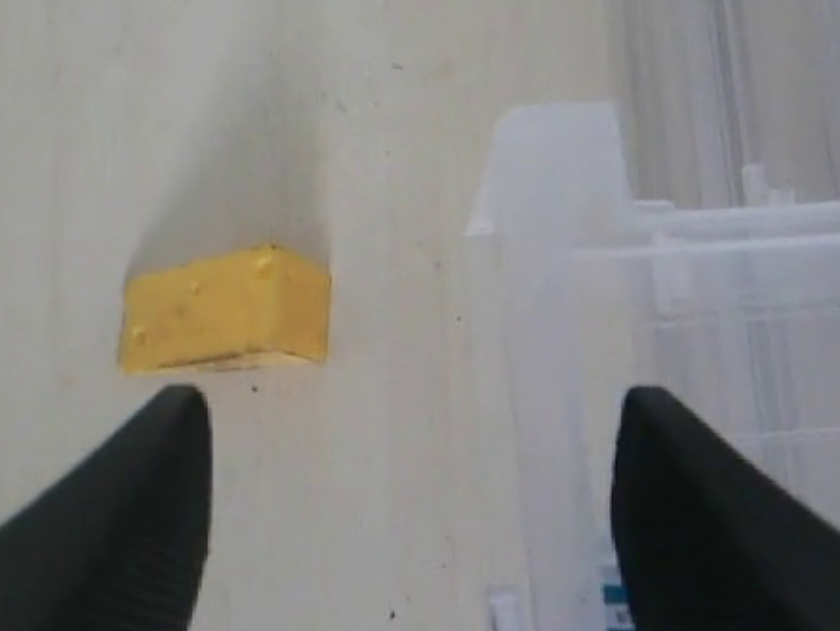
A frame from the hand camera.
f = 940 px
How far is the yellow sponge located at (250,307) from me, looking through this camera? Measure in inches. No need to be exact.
About 12in from the camera.
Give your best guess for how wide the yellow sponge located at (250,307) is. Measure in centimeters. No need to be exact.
4cm or so.
